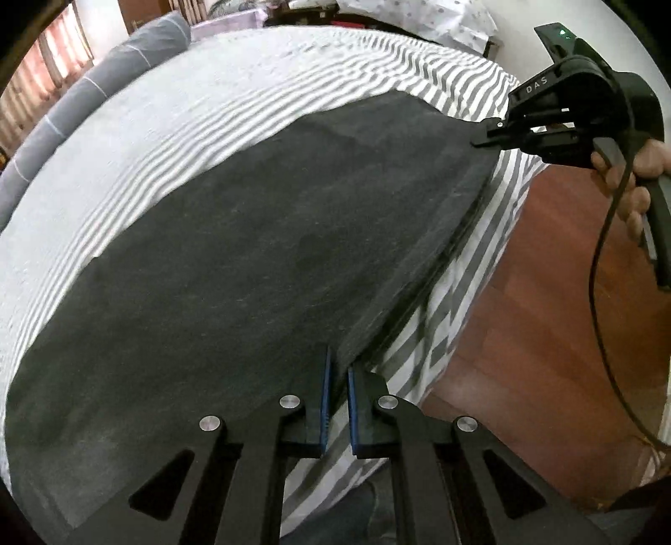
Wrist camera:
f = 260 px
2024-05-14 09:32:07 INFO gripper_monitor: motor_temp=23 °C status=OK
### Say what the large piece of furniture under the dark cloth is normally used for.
Sleeping or resting

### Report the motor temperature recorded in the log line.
The logged motor temperature is 23 °C.

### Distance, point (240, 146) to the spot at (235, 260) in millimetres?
117 mm

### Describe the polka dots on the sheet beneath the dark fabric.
The sheet beneath the dark fabric has stripes, not polka dots.

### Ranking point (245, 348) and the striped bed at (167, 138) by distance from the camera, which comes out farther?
The striped bed at (167, 138)

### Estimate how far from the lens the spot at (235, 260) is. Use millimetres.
145 mm

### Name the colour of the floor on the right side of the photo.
Reddish brown

